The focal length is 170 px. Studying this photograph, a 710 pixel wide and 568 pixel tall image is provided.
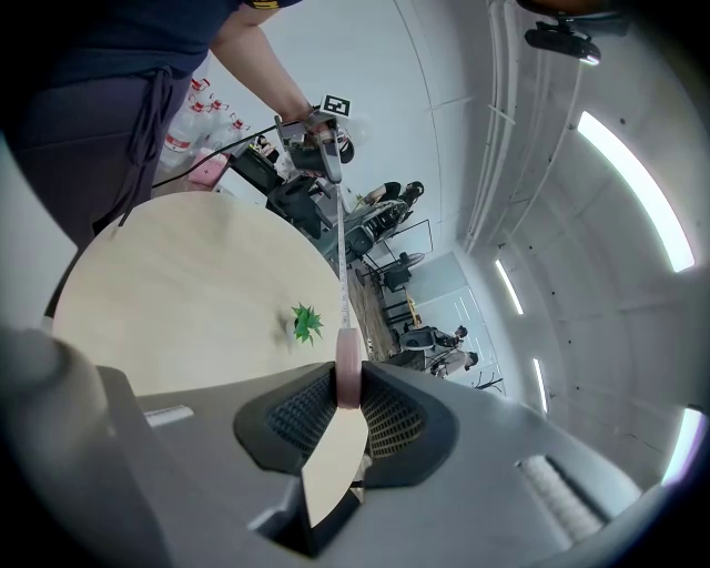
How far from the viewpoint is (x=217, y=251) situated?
34.0 centimetres

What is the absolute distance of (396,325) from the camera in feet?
14.135

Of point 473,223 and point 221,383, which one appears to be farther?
point 473,223

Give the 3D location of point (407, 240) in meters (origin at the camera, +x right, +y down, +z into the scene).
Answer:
(1.101, -0.826, 3.256)

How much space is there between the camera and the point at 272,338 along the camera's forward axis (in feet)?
1.302

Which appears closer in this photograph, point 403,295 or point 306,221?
point 306,221

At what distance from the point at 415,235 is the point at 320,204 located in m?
2.045

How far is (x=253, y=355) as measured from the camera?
330 millimetres

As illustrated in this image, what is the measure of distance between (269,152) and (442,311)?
4.691 meters

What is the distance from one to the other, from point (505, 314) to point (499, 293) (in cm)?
55.8

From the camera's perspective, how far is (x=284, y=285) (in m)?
0.515

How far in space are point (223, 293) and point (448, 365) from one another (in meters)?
2.391

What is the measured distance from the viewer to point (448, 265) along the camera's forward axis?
14.120 feet

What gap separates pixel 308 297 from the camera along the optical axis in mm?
604

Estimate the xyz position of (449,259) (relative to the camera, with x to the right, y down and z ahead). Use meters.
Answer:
(2.718, -0.617, 4.326)

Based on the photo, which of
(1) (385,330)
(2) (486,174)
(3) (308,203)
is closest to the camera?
(3) (308,203)

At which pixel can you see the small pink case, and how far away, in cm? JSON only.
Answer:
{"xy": [346, 378], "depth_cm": 9.3}

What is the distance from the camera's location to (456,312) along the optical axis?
395.7cm
